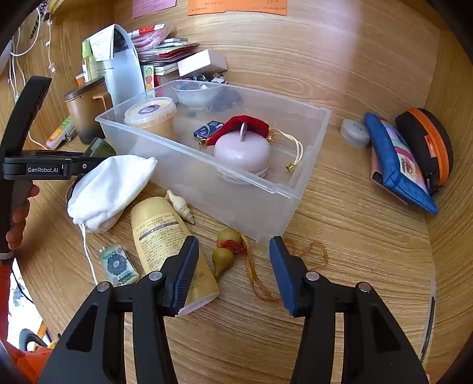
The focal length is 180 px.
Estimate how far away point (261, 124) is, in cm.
18.2
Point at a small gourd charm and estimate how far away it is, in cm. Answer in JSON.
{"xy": [226, 248], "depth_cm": 13.7}
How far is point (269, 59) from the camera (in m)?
0.276
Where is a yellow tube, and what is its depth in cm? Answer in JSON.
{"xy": [165, 239], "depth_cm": 12.8}
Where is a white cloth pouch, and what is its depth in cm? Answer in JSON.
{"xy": [109, 183], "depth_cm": 13.7}
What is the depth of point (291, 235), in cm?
16.2
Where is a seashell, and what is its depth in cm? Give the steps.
Pixel: (180, 206)
Endpoints: (167, 190), (195, 223)
Span in the image = √((195 - 167)² + (223 - 190)²) = 43 px
Physical span ≈ 4.2 cm
Depth = focal length × physical span / span in the image = 180 × 4.2 / 43 = 17.6 cm
